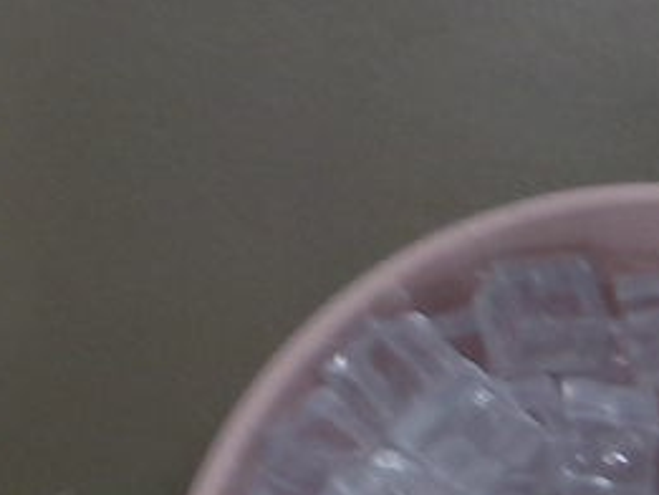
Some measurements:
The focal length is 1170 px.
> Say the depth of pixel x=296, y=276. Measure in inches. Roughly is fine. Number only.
13
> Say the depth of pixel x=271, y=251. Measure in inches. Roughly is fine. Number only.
13
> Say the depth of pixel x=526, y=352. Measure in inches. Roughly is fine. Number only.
11
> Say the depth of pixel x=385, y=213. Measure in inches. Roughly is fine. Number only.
13
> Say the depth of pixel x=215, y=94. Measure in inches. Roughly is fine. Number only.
13
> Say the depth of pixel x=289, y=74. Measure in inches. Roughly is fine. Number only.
13
